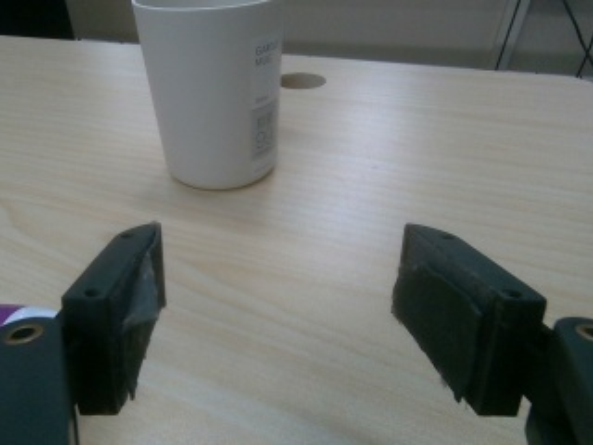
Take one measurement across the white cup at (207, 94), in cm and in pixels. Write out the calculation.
Real size ≈ 6.6 cm
Endpoints: (152, 94), (278, 94)
Apparent size = 278 - 152 = 126 px
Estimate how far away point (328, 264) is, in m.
0.185
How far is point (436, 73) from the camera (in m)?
0.389
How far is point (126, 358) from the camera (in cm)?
7.2
